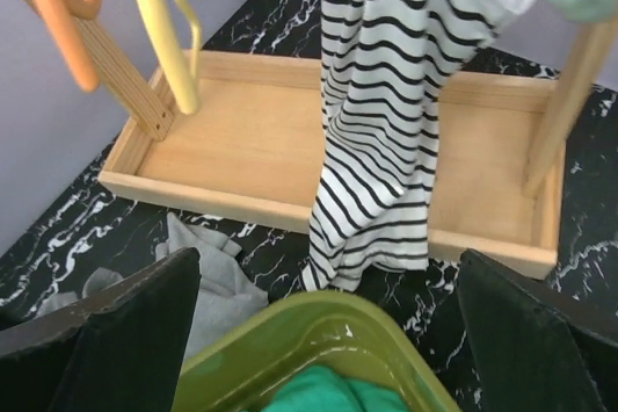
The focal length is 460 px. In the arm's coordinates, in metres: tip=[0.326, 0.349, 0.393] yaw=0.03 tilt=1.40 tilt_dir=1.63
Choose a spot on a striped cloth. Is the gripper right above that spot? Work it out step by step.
Striped cloth: at (413, 1)
Spot straight below the gripper: (396, 393)
Error right in the image ≈ 0.044 m
Error up in the image ≈ 0.158 m
Image right, in the arm's axes = (cos(yaw), sin(yaw)) = (cos(0.03), sin(0.03)) = (1.000, 0.030)
Image up, in the arm's axes = (-sin(yaw), cos(yaw)) = (-0.030, 1.000)
Move = error right × image right + error up × image up = 0.044 × (1.000, 0.030) + 0.158 × (-0.030, 1.000) = (0.039, 0.159) m
Goal = tip + move = (0.326, 0.349) + (0.039, 0.159) = (0.365, 0.508) m
Distance to move = √(0.039² + 0.159²) = 0.164 m
Lined up (within 0.02 m)? 0.164 ≥ 0.02, so no
